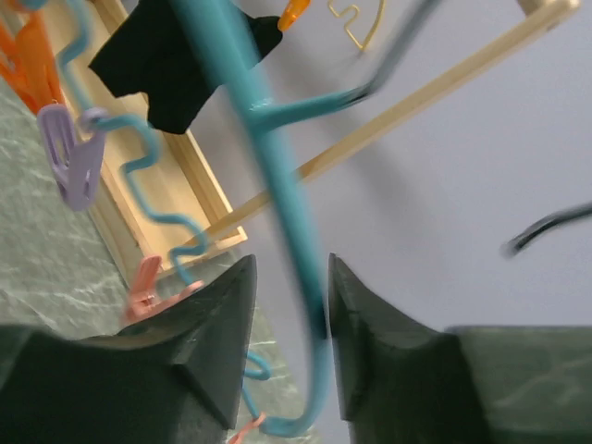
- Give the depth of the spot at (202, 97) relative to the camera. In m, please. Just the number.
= 0.560
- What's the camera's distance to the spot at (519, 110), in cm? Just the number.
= 50.7
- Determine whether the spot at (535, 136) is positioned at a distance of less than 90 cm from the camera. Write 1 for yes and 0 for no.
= 1
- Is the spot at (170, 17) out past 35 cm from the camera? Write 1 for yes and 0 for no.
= 1
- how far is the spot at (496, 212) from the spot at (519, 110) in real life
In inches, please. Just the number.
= 5.7
